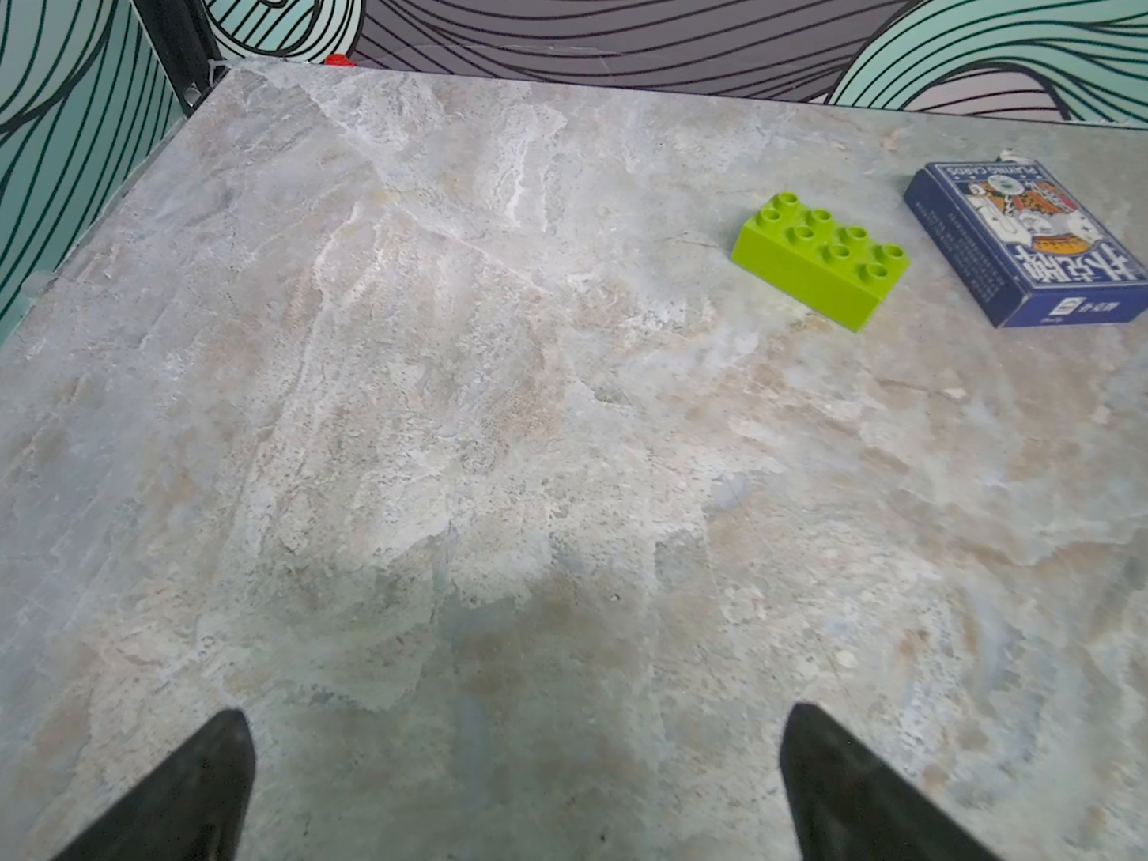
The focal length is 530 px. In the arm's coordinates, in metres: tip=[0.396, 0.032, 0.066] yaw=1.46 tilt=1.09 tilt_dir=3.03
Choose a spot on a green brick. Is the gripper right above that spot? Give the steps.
Green brick: pixel (822, 262)
Where the gripper would land: (515, 760)
Error right in the image ≈ 0.135 m
Error up in the image ≈ 0.174 m
Image right, in the arm's axes = (cos(yaw), sin(yaw)) = (cos(1.46), sin(1.46)) = (0.111, 0.994)
Image up, in the arm's axes = (-sin(yaw), cos(yaw)) = (-0.994, 0.111)
Move = error right × image right + error up × image up = 0.135 × (0.111, 0.994) + 0.174 × (-0.994, 0.111) = (-0.158, 0.154) m
Target = tip + move = (0.396, 0.032) + (-0.158, 0.154) = (0.238, 0.186) m
Length of the move = √((-0.158)² + 0.154²) = 0.221 m
Lined up (within 0.02 m)? 0.221 ≥ 0.02, so no
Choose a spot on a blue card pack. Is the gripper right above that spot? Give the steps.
Blue card pack: pixel (1044, 268)
Where the gripper would land: (515, 760)
Error right in the image ≈ 0.228 m
Error up in the image ≈ 0.168 m
Image right, in the arm's axes = (cos(yaw), sin(yaw)) = (cos(1.46), sin(1.46)) = (0.111, 0.994)
Image up, in the arm's axes = (-sin(yaw), cos(yaw)) = (-0.994, 0.111)
Move = error right × image right + error up × image up = 0.228 × (0.111, 0.994) + 0.168 × (-0.994, 0.111) = (-0.142, 0.245) m
Target = tip + move = (0.396, 0.032) + (-0.142, 0.245) = (0.254, 0.277) m
Length of the move = √((-0.142)² + 0.245²) = 0.283 m
Lined up (within 0.02 m)? 0.283 ≥ 0.02, so no
